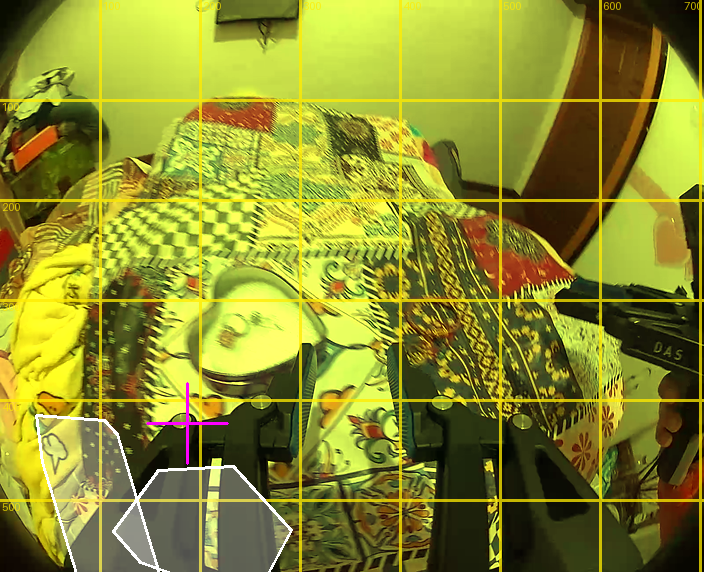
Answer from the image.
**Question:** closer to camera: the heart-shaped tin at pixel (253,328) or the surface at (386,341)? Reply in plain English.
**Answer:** The heart-shaped tin at pixel (253,328) is in front.

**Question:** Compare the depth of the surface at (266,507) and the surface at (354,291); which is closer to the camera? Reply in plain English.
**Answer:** the surface at (266,507)

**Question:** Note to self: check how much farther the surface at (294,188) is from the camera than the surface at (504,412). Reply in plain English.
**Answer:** Something like 13.1 centimeters.

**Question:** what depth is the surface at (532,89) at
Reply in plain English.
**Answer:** It's about 122.5 centimeters away.

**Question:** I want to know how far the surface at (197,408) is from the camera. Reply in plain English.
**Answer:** Its depth is about 15.5 centimeters.

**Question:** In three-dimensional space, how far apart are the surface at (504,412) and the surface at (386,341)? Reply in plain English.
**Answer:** Looks like 12.9 centimeters.

